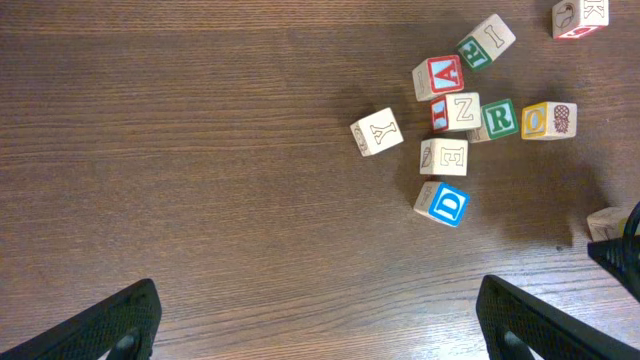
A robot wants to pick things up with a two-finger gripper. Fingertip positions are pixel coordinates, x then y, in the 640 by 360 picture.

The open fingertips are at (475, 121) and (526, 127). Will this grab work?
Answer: No

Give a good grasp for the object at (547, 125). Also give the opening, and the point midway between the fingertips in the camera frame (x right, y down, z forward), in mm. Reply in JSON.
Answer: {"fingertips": [[533, 162], [546, 86]], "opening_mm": 75, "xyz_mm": [212, -54, 310]}

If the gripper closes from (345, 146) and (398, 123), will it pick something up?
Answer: Yes

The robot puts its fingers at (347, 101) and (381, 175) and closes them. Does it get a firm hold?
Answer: Yes

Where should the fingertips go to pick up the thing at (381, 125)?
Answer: [[358, 93], [393, 172]]

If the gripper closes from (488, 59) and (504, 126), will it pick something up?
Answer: No

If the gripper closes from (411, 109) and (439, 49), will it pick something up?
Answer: Yes

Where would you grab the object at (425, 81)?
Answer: [[472, 87], [484, 162]]

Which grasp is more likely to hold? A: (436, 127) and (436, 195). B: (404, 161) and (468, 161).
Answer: B

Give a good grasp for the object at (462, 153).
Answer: [[403, 166], [469, 161]]

